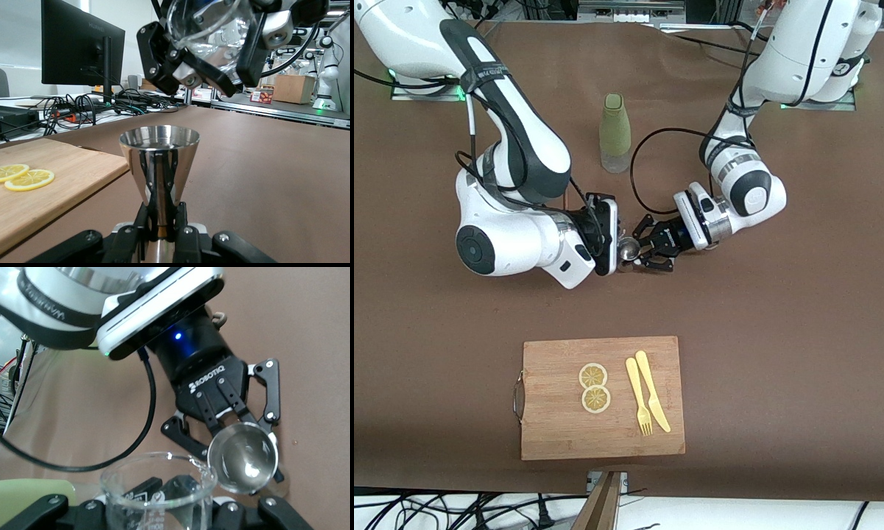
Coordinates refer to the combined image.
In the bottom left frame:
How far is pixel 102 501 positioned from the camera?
115 millimetres

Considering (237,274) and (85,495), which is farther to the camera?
(237,274)

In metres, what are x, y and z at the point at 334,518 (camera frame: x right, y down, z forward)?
(0.163, 0.123, 0.245)

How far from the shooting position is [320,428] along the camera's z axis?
0.279 meters

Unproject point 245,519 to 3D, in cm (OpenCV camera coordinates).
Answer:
(2.9, 4.9, 9.9)

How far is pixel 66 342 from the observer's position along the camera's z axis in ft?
0.862

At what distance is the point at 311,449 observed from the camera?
0.277 meters

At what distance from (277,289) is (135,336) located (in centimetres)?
30.2

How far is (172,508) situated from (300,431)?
0.805ft

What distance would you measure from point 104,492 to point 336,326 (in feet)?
1.110

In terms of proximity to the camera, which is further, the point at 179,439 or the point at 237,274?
the point at 237,274

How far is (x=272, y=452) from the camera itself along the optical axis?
0.135m

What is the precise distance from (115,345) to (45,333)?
120mm

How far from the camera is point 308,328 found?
326 mm

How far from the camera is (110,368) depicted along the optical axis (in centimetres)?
53.6

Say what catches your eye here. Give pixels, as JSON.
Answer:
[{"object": "clear glass beaker", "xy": [161, 495]}]

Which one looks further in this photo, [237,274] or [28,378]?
[28,378]

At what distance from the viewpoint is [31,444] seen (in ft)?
1.977
